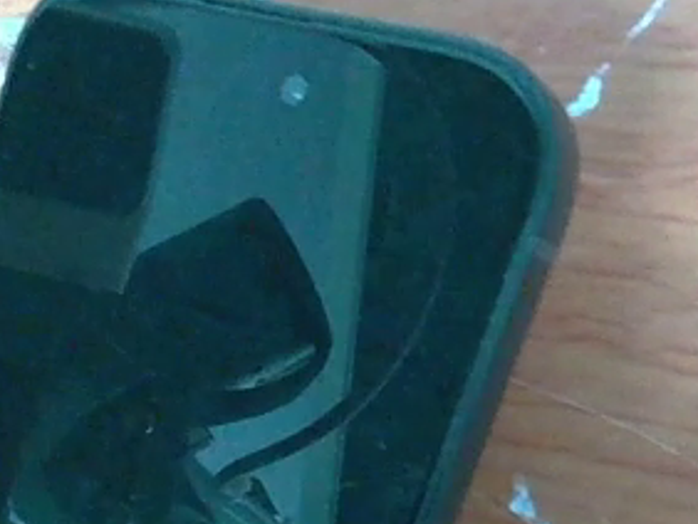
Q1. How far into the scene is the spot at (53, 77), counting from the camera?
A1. 0.112 m

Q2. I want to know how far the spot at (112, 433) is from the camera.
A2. 0.103 m

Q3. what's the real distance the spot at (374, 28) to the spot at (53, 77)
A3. 0.039 m

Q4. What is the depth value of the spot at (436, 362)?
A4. 0.091 m

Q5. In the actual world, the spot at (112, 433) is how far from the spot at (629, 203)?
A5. 0.061 m

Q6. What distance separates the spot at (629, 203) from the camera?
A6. 0.107 m

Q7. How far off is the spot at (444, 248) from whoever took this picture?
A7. 0.092 m

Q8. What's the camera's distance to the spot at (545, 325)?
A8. 0.108 m

